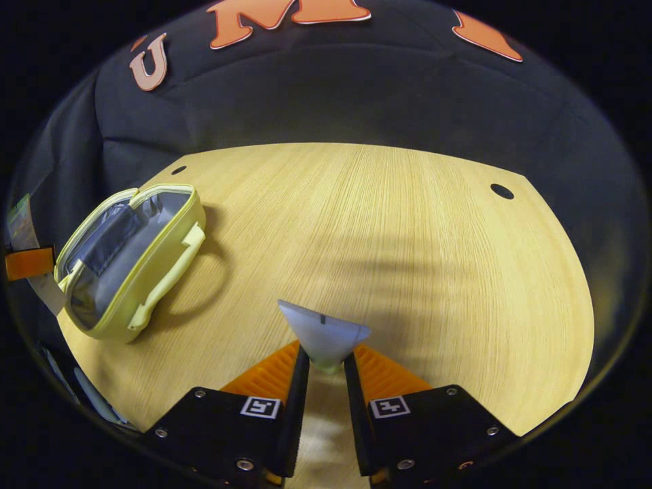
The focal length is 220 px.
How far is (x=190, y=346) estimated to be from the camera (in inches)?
7.49

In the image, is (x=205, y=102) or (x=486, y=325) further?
(x=205, y=102)

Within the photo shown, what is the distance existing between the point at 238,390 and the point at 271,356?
41 mm

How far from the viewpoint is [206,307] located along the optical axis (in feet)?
0.749

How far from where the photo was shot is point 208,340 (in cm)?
19.7

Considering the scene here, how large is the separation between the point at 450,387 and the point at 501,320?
190 mm

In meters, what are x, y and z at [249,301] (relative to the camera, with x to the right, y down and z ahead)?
(-0.087, 0.074, 0.232)

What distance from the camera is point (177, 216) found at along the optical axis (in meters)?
0.236

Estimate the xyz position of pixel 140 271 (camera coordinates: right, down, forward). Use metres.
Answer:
(-0.210, 0.032, 0.180)

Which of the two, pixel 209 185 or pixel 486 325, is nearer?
pixel 486 325

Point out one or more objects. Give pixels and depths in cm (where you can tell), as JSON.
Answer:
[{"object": "suitcase", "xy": [123, 262]}, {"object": "table", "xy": [402, 224], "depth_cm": 29.5}]

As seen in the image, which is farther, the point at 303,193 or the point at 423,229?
the point at 303,193

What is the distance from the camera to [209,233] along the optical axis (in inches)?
12.69

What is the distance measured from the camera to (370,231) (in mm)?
290

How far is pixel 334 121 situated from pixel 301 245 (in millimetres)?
373

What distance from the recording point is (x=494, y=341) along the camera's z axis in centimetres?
16.3

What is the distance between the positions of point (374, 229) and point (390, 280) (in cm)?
8.8

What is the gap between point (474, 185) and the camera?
1.164 feet
